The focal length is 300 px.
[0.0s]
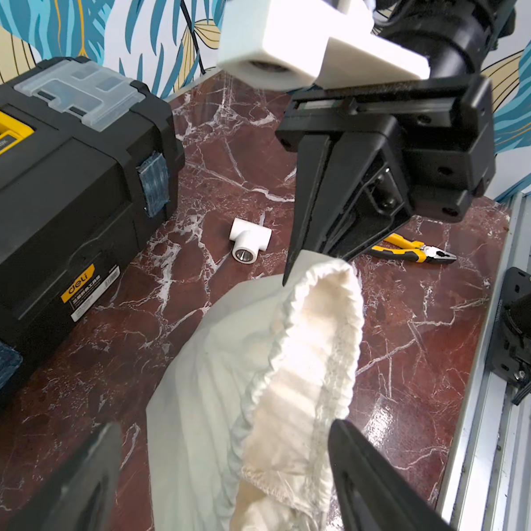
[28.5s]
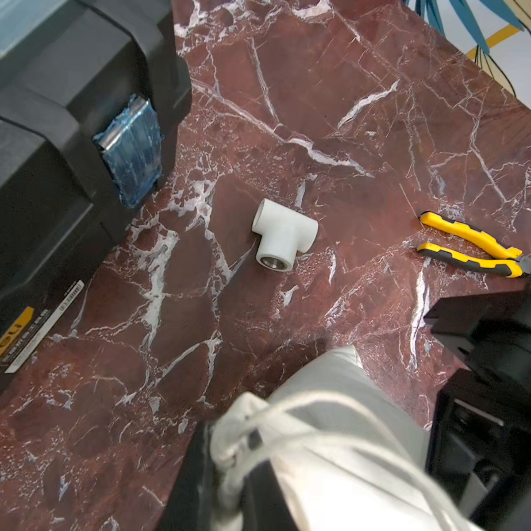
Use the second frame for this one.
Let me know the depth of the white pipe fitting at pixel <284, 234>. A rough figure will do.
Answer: 30 cm
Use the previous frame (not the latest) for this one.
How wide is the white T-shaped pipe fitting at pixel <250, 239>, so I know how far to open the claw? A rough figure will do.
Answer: 6 cm
